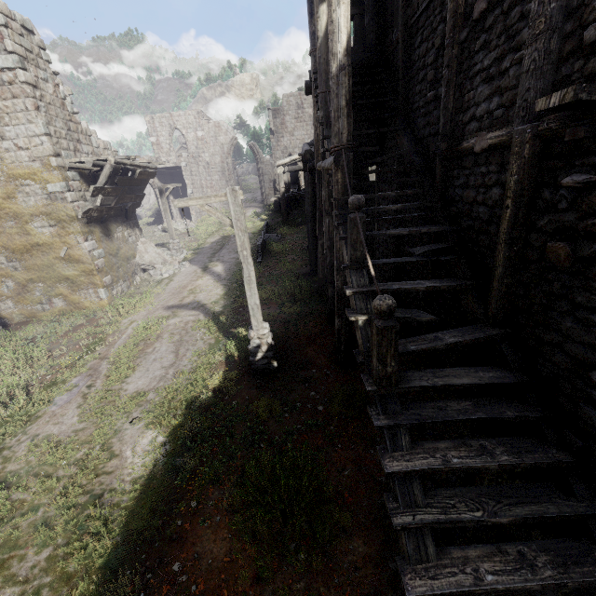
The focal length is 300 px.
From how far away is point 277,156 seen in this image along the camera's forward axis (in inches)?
1342

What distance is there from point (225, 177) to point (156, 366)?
3074 centimetres

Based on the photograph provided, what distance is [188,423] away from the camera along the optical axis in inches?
266

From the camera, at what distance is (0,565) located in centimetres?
444

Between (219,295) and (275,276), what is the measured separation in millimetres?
3045

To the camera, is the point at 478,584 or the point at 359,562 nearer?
the point at 478,584

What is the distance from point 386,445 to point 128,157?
15127 mm

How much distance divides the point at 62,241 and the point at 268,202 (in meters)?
25.7

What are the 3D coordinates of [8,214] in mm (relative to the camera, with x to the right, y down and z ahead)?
(-11871, -3422, 12234)

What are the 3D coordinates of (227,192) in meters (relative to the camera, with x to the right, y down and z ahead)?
(-1.57, -2.36, 6.66)

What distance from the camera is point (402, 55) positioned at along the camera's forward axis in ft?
24.6

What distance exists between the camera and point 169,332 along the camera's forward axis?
425 inches

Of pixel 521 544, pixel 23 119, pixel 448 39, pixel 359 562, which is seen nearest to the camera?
pixel 521 544

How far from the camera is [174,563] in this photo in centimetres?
429

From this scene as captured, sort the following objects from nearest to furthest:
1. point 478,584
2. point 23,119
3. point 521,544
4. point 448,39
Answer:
point 478,584
point 521,544
point 448,39
point 23,119

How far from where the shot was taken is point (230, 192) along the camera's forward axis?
6660 millimetres

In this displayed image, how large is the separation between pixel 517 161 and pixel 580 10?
142 cm

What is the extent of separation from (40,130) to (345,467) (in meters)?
15.4

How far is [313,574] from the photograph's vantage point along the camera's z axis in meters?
3.99

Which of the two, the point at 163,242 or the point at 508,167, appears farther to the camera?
the point at 163,242

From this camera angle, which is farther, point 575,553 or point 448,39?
point 448,39

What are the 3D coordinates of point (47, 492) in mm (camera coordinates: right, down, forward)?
(-4602, 3573, 5484)

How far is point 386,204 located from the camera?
33.2ft
